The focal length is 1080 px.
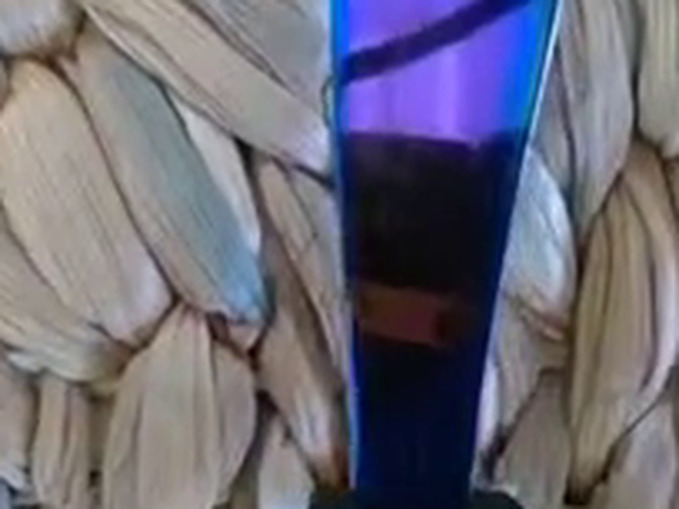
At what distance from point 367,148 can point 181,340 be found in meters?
0.03

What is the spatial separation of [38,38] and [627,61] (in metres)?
0.06

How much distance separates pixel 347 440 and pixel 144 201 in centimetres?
3.3

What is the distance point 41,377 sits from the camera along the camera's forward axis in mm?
116

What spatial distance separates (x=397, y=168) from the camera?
10.4cm

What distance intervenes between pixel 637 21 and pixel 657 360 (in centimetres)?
3.4

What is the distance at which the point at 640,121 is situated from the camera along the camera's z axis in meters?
0.11

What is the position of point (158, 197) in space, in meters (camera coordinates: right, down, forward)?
(-0.019, -0.006, 0.112)

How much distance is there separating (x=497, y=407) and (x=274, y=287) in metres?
0.03

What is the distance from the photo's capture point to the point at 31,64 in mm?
112

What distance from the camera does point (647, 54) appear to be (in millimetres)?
110

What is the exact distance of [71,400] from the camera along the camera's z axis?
11.6cm

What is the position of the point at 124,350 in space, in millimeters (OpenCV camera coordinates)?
(-23, 10, 115)

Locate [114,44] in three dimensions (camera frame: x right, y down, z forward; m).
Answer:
(-0.023, -0.021, 0.111)

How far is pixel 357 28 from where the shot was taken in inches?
4.02

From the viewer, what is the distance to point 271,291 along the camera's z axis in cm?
11.4

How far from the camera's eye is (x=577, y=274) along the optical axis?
11.5 centimetres

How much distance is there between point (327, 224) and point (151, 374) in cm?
2.4
